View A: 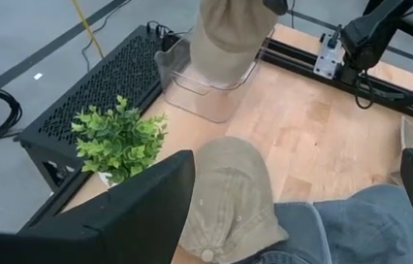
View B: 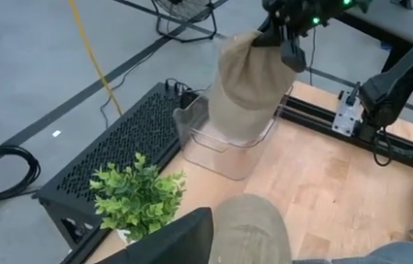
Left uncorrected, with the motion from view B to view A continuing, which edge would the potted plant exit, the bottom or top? top
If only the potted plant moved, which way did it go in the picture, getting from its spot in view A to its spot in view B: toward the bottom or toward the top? toward the bottom
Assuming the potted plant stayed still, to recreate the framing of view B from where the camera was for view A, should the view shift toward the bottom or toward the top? toward the top
